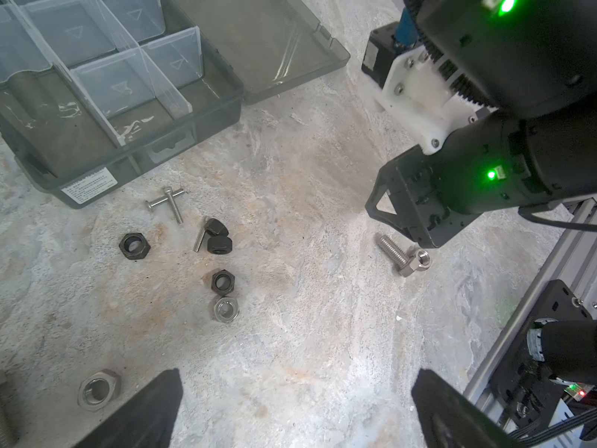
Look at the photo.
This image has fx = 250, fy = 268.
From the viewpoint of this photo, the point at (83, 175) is 0.20 metres away.
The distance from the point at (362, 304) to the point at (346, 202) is 0.11 metres.
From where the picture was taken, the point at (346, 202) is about 0.30 metres away.
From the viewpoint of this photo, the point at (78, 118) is 0.25 metres away.
